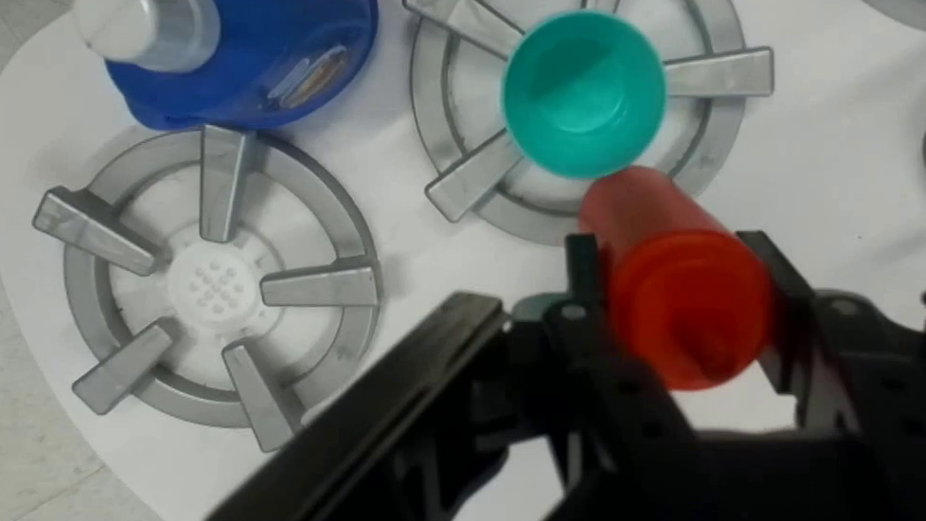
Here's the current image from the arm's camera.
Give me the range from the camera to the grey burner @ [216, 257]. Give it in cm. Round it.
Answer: 29 cm
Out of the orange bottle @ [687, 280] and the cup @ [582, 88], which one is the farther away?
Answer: the cup
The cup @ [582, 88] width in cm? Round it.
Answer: 5 cm
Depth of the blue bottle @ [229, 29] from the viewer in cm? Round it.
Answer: 18 cm
